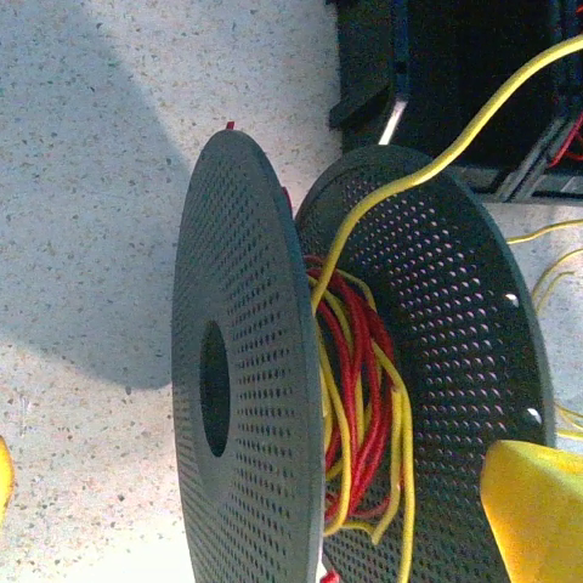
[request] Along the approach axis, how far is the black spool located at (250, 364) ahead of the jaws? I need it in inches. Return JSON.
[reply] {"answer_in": 1.7}
